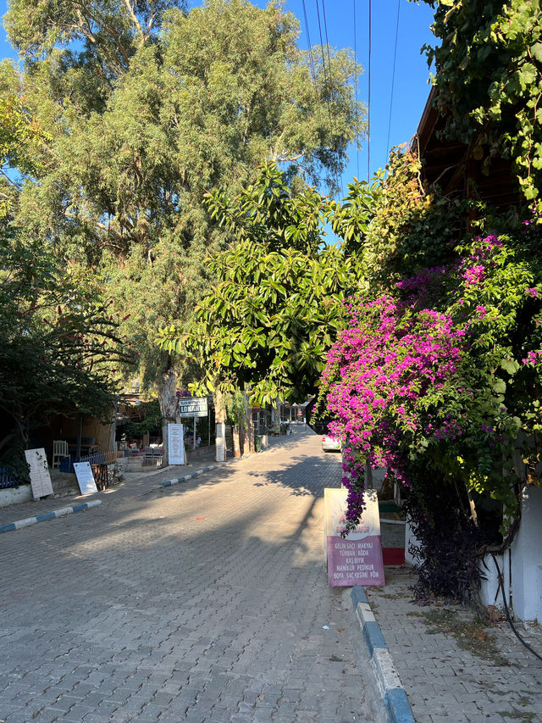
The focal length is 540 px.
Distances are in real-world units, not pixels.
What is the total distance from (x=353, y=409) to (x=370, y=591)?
264cm

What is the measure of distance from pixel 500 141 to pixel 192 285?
630 inches

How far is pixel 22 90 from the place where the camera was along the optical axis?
2442 cm

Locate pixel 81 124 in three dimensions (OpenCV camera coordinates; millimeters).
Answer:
(-7523, -9425, 21562)

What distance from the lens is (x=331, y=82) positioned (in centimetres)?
2362

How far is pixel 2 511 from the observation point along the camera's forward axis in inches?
516

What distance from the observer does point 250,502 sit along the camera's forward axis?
1524 centimetres

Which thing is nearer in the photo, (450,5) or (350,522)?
(450,5)

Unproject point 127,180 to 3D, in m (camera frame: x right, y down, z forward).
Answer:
(-5.31, -6.71, 20.08)

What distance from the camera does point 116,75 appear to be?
2495 cm

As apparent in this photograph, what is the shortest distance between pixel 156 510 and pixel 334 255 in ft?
27.6

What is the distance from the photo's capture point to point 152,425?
2944 centimetres

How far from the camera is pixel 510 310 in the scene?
4.36m

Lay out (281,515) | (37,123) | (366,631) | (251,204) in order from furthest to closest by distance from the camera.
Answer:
(37,123)
(281,515)
(251,204)
(366,631)

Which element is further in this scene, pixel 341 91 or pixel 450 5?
pixel 341 91

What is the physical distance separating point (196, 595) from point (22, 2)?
86.5 feet

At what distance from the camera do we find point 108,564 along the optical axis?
8.32 m

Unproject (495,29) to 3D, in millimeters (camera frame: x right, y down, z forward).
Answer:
(1502, -2218, 3625)

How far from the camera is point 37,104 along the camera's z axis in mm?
22672

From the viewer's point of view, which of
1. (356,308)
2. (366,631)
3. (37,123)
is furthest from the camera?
(37,123)

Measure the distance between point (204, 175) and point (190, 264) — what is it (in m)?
3.24

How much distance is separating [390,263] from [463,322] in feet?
6.94

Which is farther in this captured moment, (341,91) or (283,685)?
(341,91)
